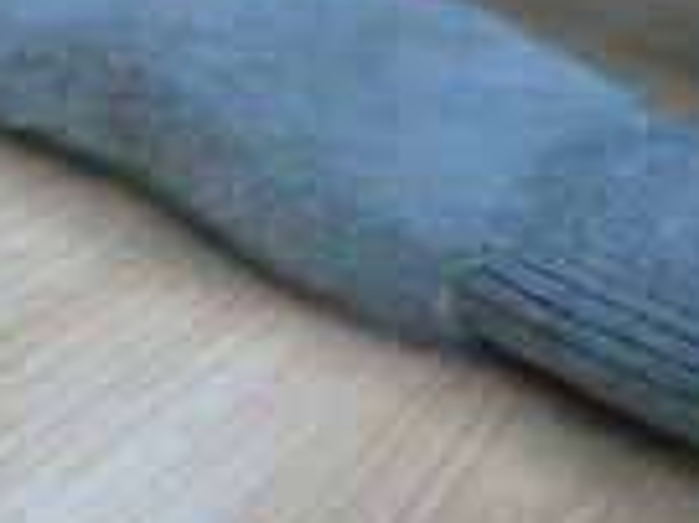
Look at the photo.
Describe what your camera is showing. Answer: A soft, fluffy blue-grey item with a ribbed knit cuff, perhaps a mitten, lies on a light wood-grain surface.
Where along the depth axis is the grey mitten at pixel x=359, y=157, counting from the camera? Answer: 0.210 m
Let me know the depth of the spot at pixel x=44, y=209. Answer: 0.222 m
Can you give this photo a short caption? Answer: Fuzzy item with ribbed cuff on wood
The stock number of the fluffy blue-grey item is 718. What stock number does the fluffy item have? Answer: 718
